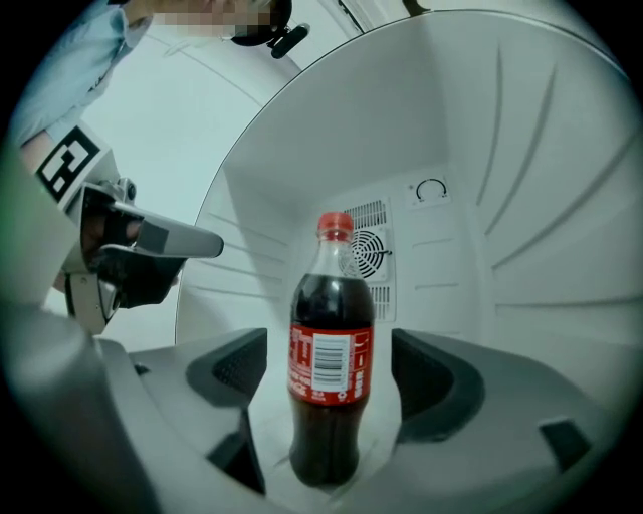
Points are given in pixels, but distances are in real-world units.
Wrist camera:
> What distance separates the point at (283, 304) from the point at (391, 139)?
My estimate is 35.6 centimeters.
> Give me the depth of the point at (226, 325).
22.2 centimeters, roughly.
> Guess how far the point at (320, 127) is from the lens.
The camera is 17.5 centimeters from the point at (320, 127).
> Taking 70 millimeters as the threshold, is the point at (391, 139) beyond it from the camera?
yep
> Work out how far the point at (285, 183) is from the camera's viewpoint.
The point at (285, 183) sits about 28.5 centimeters away.
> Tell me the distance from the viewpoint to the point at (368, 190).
About 25.9 centimeters from the camera.
